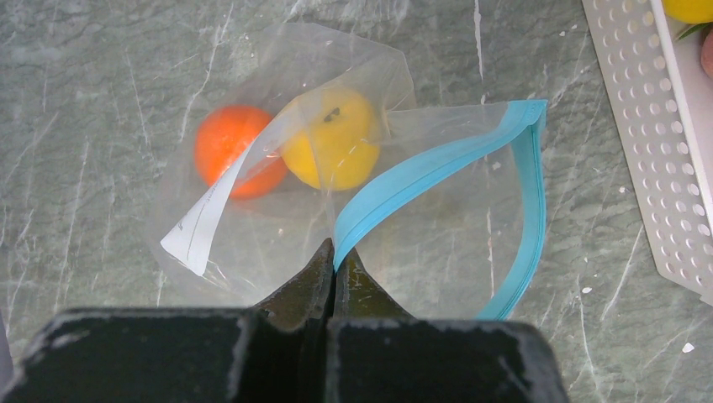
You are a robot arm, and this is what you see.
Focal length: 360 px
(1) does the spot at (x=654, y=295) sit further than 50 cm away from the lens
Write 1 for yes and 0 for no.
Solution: 0
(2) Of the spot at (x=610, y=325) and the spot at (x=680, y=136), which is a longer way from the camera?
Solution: spot at (x=610, y=325)
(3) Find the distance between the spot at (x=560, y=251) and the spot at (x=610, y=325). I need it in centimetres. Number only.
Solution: 8.6
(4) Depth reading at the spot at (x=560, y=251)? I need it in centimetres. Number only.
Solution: 32.6
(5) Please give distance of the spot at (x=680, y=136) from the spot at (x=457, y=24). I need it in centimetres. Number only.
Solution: 18.3
